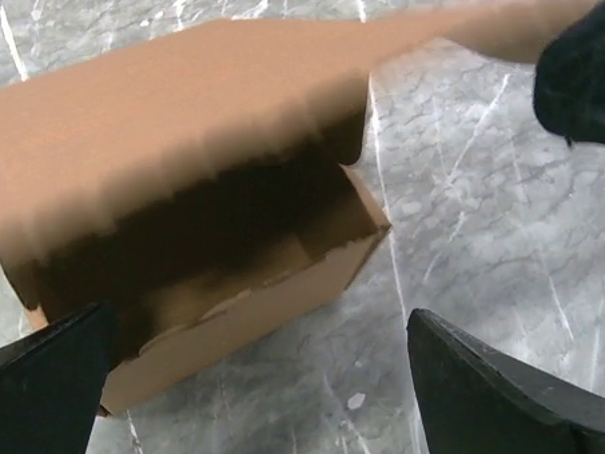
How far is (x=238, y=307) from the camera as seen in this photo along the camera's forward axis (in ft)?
0.54

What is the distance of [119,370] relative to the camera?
0.498 feet

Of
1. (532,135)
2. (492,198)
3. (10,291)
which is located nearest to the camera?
(10,291)

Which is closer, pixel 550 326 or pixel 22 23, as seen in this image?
pixel 550 326

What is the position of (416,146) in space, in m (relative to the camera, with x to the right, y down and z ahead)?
(0.059, -0.042, 0.277)

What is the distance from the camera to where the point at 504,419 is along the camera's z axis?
0.09m

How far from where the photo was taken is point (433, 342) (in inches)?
4.93

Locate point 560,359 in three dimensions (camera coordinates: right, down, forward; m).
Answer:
(0.114, 0.059, 0.231)

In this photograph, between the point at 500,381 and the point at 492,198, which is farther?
the point at 492,198

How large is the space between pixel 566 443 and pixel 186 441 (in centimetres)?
15.5

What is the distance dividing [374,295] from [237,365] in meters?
0.07

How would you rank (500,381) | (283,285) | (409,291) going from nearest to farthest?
1. (500,381)
2. (283,285)
3. (409,291)

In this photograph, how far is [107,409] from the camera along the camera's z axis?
17.8 cm

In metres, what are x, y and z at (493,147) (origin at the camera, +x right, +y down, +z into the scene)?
(0.102, -0.042, 0.285)

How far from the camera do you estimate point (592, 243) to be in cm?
26.5

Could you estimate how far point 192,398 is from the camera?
198 mm

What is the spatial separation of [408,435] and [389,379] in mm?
23

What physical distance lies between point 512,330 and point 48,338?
19.5 centimetres

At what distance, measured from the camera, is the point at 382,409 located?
0.21m

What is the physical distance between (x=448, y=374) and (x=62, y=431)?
0.09m

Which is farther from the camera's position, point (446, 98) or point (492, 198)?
point (446, 98)

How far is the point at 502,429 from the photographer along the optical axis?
86mm

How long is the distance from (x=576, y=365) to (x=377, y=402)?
3.69 inches
